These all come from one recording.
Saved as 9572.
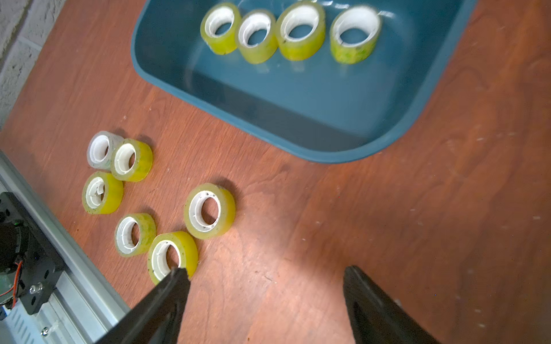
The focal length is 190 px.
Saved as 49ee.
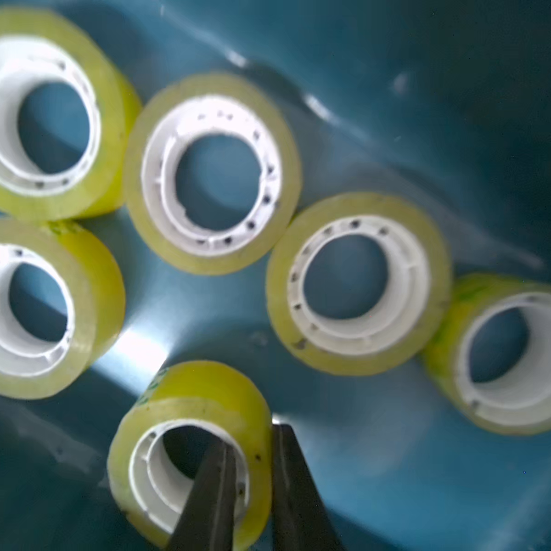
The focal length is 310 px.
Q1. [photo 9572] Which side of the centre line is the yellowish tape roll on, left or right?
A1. left

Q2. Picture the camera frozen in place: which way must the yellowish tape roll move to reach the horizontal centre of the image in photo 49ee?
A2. left

